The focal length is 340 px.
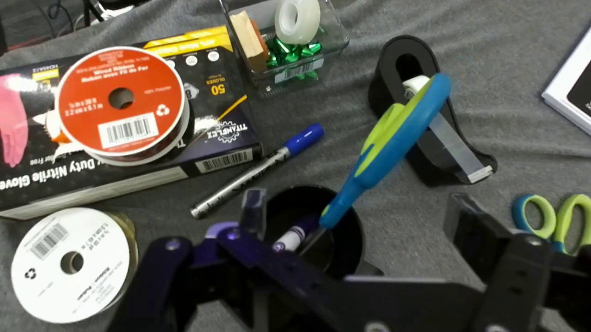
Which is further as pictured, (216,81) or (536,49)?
(536,49)

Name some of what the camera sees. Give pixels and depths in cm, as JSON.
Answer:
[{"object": "blue-capped marker", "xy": [263, 168], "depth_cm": 34.7}]

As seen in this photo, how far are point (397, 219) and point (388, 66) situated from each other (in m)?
0.158

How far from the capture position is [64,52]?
1.243 ft

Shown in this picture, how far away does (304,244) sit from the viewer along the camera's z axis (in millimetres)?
255

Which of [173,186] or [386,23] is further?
[386,23]

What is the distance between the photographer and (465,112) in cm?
39.9

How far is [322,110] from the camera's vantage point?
0.385m

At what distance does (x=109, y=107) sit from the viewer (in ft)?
0.888

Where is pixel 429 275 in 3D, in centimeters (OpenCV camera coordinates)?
(13.6, 11.0, 34.4)

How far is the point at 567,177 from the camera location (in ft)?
1.270

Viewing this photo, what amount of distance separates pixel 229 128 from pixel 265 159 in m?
0.058

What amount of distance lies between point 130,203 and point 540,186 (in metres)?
0.442

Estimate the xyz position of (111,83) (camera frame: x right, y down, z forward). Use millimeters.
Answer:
(-150, -69, 277)

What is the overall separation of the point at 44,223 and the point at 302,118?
0.878ft

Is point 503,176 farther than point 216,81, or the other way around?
point 503,176

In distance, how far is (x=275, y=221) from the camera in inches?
11.79

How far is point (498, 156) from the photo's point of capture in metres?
0.386
